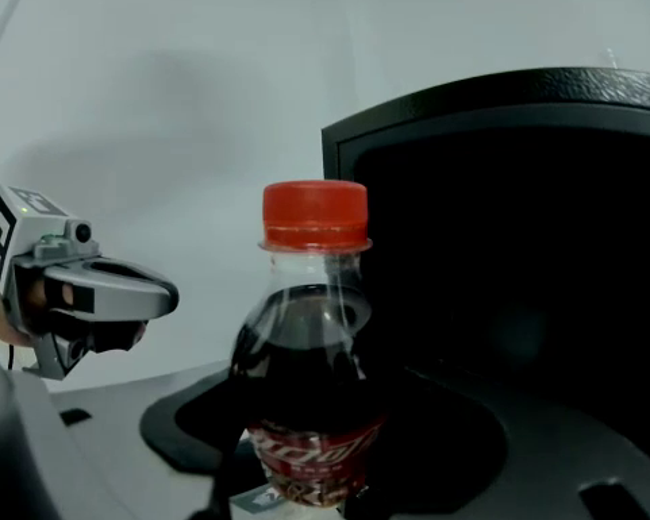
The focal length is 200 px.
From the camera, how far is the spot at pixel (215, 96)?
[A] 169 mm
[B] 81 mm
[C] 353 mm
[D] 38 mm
[C] 353 mm

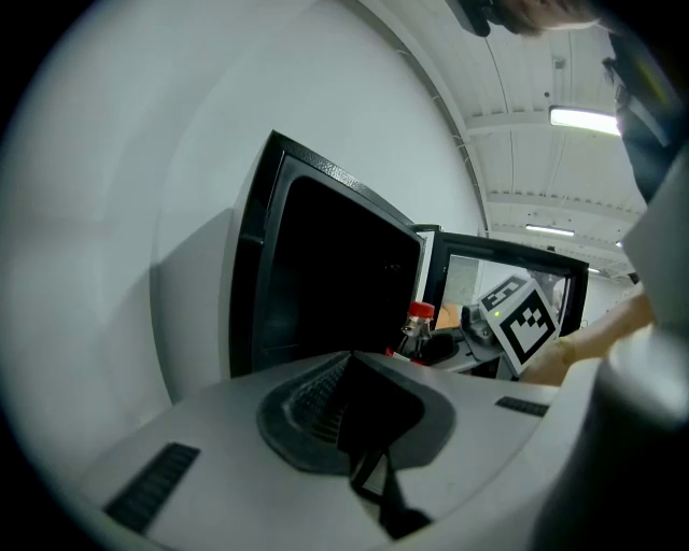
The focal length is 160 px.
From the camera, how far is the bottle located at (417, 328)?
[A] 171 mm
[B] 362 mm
[A] 171 mm

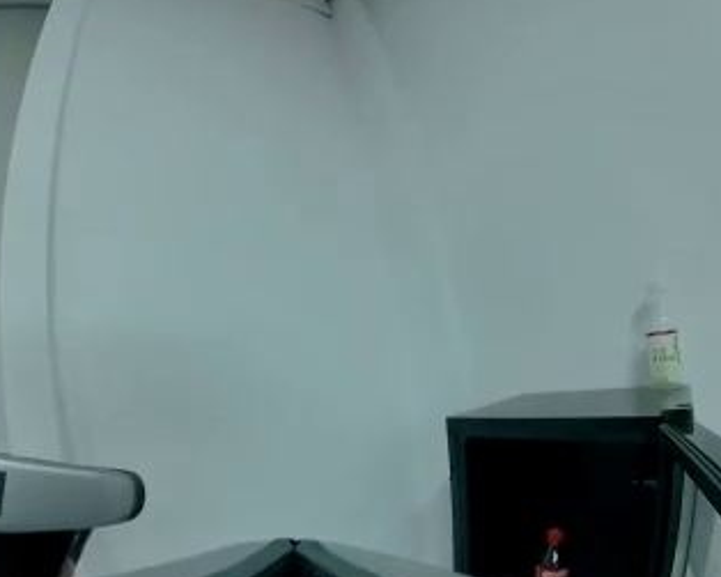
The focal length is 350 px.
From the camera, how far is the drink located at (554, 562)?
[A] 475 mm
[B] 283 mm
[A] 475 mm

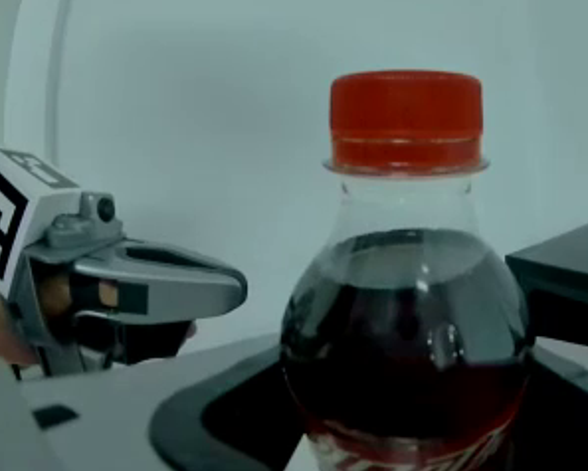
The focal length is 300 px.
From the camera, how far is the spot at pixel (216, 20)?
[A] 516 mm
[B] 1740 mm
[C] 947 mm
[A] 516 mm

